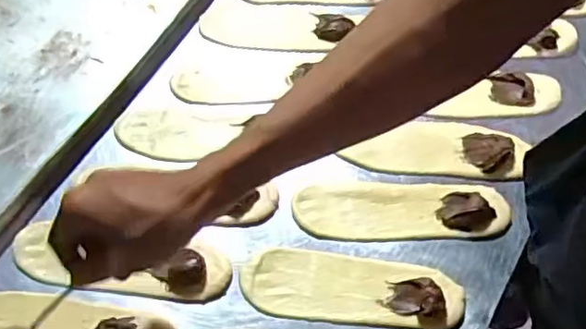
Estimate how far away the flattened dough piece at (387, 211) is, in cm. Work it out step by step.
Edges: (291, 211), (511, 211)
Physical size ≈ 21.5 cm
Size in pixels = 511 - 291 = 220 px
Focal length ≈ 600 px
Depth = focal length · physical size / size in pixels = 600 · 21.5 / 220 = 58.6 cm
